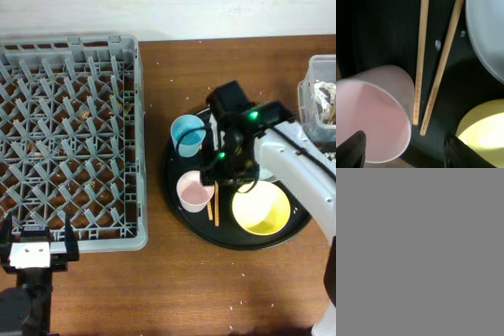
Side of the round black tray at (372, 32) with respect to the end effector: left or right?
Left.

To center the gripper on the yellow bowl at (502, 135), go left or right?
Right.

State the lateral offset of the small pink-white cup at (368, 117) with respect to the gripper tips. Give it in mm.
Left 36mm.

